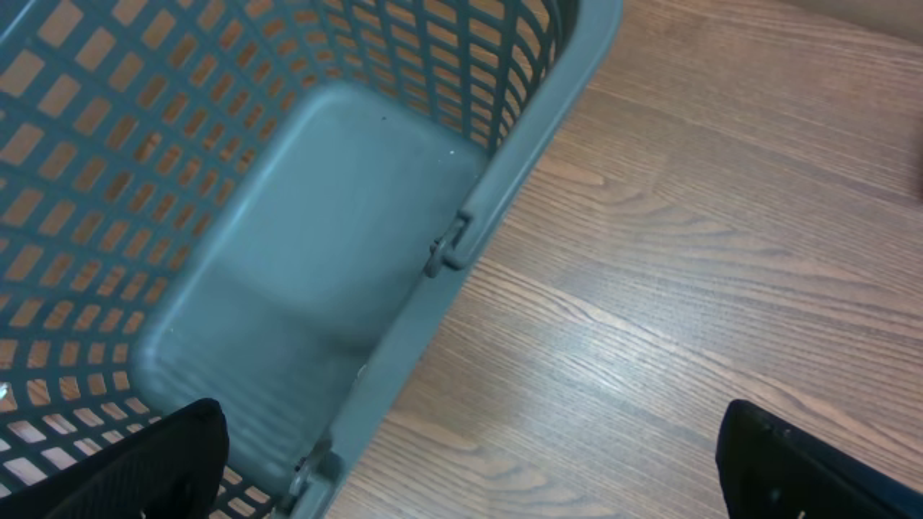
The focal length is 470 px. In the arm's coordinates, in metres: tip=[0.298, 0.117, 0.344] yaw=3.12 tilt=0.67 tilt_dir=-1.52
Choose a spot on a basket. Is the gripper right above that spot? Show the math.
Basket: at (270, 153)
Where the gripper would land: (481, 375)
Offset right in the image ≈ -0.212 m
Offset up in the image ≈ 0.214 m
Image right, in the arm's axes = (cos(yaw), sin(yaw)) = (cos(3.12), sin(3.12)) = (-1.000, 0.022)
Image up, in the arm's axes = (-sin(yaw), cos(yaw)) = (-0.022, -1.000)
Move = offset right · image right + offset up · image up = -0.212 · (-1.000, 0.022) + 0.214 · (-0.022, -1.000) = (0.207, -0.219) m
Target = tip + move = (0.298, 0.117) + (0.207, -0.219) = (0.505, -0.102) m
Length of the move = √(0.207² + (-0.219)²) = 0.301 m
Lined up (within 0.02 m)? 0.301 ≥ 0.02, so no
